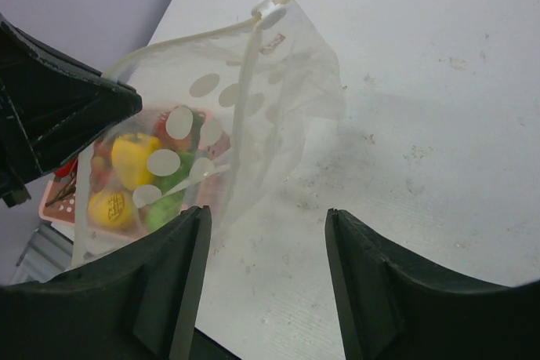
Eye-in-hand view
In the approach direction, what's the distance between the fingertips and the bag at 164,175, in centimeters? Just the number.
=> 25.4
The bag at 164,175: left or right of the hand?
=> left
